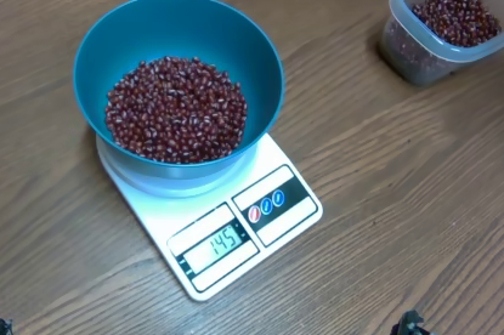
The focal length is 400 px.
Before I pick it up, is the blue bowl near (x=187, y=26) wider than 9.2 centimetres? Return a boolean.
true
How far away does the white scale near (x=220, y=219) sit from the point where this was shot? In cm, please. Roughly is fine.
about 36 centimetres
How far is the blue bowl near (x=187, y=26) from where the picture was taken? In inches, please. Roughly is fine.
about 14 inches
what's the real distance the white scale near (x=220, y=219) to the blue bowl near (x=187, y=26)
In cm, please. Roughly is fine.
about 18 centimetres
